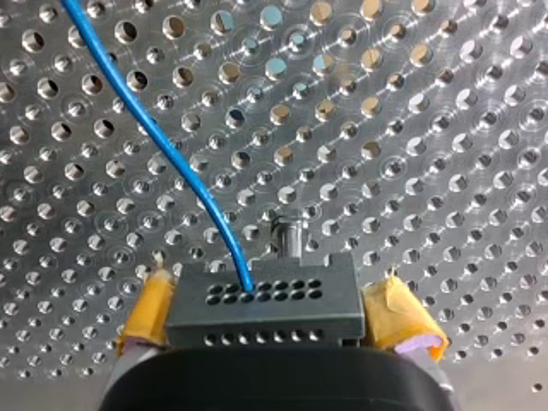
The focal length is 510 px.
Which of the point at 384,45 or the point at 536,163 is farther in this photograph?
the point at 536,163

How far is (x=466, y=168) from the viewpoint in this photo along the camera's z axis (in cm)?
24.0

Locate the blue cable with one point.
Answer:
(161, 142)

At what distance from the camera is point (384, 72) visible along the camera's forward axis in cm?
22.0

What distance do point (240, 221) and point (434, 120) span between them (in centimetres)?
10.2

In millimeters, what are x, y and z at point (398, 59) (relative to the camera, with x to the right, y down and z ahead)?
(52, -61, 218)

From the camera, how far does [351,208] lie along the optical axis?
25.4 cm

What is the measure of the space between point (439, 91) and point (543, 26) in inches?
1.79

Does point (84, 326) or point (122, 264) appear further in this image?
point (84, 326)

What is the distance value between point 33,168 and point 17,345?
11.9 cm

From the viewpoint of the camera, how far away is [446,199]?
0.815 feet

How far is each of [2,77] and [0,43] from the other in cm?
1.5

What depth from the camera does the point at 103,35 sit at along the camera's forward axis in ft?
0.71

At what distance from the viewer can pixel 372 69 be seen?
0.722 ft

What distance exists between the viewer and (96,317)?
0.29 metres

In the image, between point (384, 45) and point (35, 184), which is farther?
point (35, 184)

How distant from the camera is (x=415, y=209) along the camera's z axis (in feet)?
0.82

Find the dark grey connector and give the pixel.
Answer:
[264, 310]

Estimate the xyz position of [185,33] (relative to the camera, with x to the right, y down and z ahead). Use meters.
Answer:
(-0.036, -0.071, 0.215)
